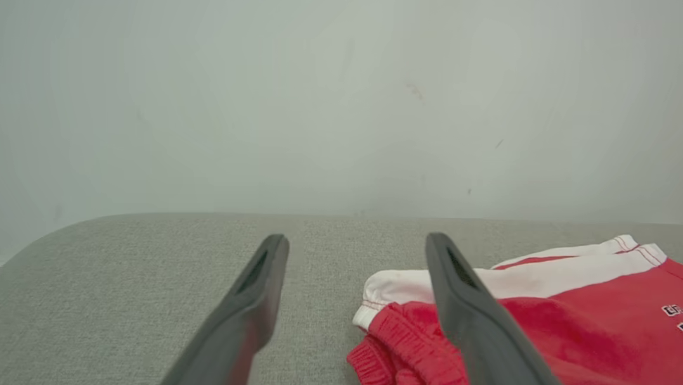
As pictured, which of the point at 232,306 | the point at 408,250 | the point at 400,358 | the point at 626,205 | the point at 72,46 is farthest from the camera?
the point at 626,205

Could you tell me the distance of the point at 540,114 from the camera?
0.571m

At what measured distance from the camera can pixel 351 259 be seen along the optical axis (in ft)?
0.959

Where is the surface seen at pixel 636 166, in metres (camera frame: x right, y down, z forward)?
(0.550, -0.049, 0.621)

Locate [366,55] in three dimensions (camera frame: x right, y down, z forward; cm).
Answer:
(3.7, -20.2, 52.3)

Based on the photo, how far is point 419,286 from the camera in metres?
0.199

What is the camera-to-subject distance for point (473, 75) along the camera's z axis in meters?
0.540

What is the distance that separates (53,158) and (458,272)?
725mm

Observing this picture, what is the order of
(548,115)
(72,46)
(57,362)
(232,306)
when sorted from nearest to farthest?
(232,306) < (57,362) < (72,46) < (548,115)

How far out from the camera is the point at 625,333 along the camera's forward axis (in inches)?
7.98

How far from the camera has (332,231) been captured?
341 mm

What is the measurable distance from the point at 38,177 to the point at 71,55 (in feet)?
0.776

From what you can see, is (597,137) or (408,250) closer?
(408,250)

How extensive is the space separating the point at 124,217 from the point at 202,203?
24.7cm

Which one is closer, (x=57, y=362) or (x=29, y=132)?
(x=57, y=362)

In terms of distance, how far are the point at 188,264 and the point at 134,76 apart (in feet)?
1.258

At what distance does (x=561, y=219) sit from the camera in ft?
2.208

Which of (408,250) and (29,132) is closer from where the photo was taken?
(408,250)

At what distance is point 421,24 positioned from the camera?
50.7cm

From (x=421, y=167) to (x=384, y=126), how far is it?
0.104m

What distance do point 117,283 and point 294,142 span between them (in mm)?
364

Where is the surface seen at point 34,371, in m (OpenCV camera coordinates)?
(-0.189, 0.109, 0.199)

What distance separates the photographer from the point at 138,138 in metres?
0.574
